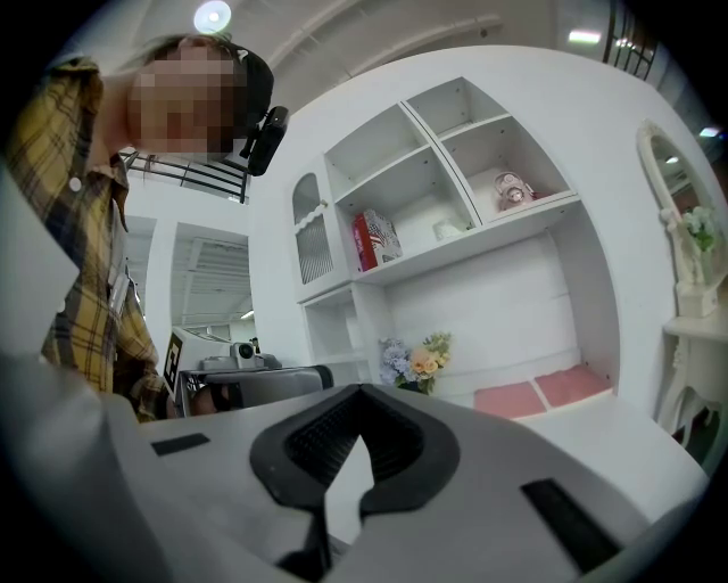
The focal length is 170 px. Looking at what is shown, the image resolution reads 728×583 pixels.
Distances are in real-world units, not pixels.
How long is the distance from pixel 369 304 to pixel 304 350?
2.032 feet

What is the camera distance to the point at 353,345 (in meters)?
0.828

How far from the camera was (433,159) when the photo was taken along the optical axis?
463 millimetres

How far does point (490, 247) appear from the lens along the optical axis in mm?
509

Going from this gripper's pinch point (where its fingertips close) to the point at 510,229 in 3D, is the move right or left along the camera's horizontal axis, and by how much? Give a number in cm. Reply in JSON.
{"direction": "right", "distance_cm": 39.8}

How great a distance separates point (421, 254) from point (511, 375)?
0.541 meters

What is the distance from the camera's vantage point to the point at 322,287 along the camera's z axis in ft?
1.992

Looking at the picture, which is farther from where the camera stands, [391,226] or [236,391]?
[391,226]

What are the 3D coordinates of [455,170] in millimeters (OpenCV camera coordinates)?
(249, -344, 379)

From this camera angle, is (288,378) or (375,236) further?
(375,236)

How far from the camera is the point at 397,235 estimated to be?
72.6 cm

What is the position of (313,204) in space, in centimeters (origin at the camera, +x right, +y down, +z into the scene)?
(-22.3, -39.7, 68.1)

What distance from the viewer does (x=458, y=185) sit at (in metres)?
0.378

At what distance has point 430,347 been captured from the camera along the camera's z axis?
53.7 centimetres

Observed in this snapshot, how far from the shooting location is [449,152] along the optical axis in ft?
1.409

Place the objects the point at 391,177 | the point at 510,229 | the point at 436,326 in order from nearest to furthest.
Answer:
the point at 510,229, the point at 391,177, the point at 436,326

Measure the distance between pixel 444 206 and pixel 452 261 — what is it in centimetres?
23.3

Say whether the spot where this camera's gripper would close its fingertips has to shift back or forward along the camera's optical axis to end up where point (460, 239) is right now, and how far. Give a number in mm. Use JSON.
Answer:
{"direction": "forward", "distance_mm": 282}

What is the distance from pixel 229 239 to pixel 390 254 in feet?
6.465

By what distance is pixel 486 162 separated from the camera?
0.473m

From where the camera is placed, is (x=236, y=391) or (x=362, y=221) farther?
(x=362, y=221)

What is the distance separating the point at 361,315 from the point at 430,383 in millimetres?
319

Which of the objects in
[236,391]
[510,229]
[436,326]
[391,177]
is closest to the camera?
[236,391]

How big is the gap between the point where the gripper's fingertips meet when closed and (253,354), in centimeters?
14.6

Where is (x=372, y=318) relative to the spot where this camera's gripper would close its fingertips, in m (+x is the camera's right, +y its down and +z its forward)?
(0.034, 0.026, 0.492)

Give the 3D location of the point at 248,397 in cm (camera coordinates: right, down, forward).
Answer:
(-8.6, 7.6, 10.3)

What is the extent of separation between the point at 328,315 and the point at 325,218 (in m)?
0.420
